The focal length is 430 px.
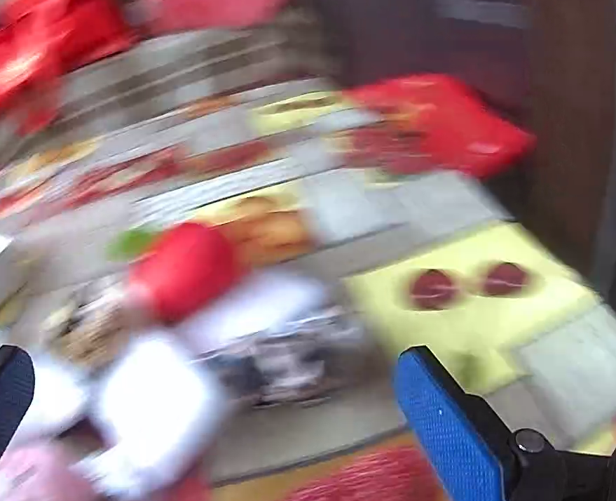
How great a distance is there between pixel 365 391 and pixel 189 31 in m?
0.736

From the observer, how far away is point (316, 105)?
0.572 meters

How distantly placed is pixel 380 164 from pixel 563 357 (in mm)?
255

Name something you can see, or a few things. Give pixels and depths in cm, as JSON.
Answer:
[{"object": "red plush", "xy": [183, 267], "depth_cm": 23.0}]

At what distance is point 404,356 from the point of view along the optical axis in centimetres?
10.8

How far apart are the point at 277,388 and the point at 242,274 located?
8.2 cm

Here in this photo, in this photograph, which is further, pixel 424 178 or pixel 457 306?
pixel 424 178

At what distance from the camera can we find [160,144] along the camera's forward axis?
57.1cm

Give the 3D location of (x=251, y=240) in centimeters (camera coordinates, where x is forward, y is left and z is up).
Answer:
(34.1, 4.5, 0.8)

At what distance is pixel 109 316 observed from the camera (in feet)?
0.682

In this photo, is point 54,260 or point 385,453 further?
point 54,260

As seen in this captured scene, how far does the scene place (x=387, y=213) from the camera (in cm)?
33.4

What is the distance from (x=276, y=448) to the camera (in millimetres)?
189

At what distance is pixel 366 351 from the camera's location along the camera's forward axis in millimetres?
232

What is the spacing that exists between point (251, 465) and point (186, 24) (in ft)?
2.509

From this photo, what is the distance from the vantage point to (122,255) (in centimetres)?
35.2

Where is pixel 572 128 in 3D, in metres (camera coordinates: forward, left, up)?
(0.473, -0.355, 0.146)

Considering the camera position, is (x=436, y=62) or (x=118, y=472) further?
(x=436, y=62)
